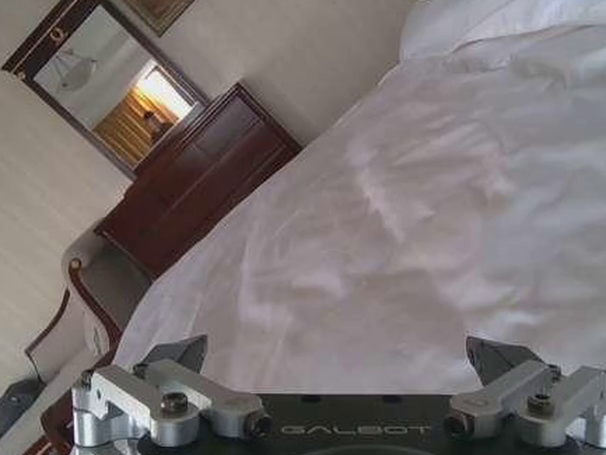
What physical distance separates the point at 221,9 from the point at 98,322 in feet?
6.29

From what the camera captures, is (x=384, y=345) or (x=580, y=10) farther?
(x=580, y=10)

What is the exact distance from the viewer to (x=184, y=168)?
9.922 feet

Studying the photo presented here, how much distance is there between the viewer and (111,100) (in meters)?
3.30

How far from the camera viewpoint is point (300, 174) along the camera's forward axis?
4.092ft

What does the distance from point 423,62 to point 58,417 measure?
1.50 meters

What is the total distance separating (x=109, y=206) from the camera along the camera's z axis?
3.52 m

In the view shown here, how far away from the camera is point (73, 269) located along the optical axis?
2.86 metres

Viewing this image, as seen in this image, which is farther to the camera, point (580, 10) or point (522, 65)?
point (522, 65)

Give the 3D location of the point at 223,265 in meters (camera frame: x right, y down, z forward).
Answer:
(-0.165, 0.079, 1.145)

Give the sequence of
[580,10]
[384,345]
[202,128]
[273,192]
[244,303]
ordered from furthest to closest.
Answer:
[202,128], [273,192], [244,303], [580,10], [384,345]

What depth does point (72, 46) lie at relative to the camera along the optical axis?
3.19 m

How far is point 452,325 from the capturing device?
44.7cm

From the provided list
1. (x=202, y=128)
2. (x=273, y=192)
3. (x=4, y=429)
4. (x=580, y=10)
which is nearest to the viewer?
(x=580, y=10)

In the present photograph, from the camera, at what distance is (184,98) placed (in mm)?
3325

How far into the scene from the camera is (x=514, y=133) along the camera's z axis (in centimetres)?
57.5

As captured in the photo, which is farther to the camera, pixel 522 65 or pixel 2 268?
pixel 2 268

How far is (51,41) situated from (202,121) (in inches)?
42.16

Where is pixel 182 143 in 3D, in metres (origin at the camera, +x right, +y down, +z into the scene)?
(-0.651, -0.456, 2.986)

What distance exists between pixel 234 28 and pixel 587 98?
9.754ft

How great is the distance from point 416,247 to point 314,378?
0.560 ft

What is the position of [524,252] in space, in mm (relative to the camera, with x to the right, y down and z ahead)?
(178, 20, 437)

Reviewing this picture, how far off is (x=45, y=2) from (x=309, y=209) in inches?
115.53
